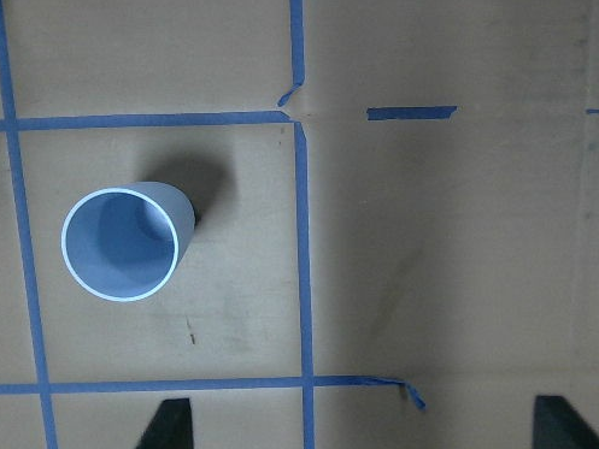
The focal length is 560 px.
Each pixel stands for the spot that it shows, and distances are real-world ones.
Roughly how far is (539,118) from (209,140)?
27.6 centimetres

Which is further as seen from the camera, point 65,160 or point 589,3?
point 65,160

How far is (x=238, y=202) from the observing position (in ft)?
1.573

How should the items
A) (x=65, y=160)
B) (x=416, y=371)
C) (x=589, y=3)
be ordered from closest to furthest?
(x=589, y=3)
(x=65, y=160)
(x=416, y=371)

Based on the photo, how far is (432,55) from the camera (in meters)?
0.443

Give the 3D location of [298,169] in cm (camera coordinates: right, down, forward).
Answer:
(-0.1, -4.7, 47.0)

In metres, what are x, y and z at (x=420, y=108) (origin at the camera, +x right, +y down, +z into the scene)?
(0.100, -0.096, 0.454)

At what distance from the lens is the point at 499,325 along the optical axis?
495 millimetres

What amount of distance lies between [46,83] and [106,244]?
14.6 cm

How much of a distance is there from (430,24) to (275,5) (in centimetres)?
12.6

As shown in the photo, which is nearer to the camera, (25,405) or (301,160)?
(301,160)

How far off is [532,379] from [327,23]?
36.4 centimetres

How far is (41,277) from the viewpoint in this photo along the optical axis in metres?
0.503

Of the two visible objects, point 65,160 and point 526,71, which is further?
point 65,160

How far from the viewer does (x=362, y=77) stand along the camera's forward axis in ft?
1.477

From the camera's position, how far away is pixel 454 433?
522mm

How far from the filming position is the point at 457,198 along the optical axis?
1.541 ft

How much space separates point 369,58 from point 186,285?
0.824 feet

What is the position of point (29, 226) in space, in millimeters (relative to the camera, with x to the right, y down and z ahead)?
(-233, 2, 492)

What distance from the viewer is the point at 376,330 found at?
1.643 feet

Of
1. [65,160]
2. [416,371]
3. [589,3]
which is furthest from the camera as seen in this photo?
[416,371]

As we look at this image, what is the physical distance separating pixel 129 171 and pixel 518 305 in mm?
358

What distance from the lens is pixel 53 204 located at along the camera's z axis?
487 millimetres
